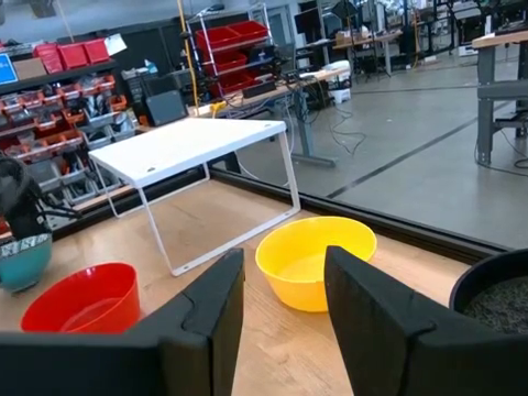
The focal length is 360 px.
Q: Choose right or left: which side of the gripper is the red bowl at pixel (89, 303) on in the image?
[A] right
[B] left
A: [B]
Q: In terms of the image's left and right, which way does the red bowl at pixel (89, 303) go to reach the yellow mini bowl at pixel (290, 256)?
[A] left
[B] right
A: [B]
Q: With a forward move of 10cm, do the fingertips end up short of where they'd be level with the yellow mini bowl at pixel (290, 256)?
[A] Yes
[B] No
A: [A]
